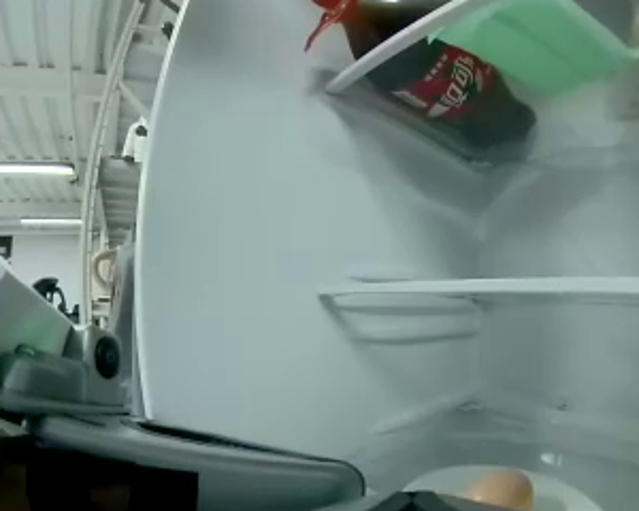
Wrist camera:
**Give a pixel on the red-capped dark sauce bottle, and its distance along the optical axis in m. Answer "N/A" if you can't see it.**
column 427, row 73, 0.289 m

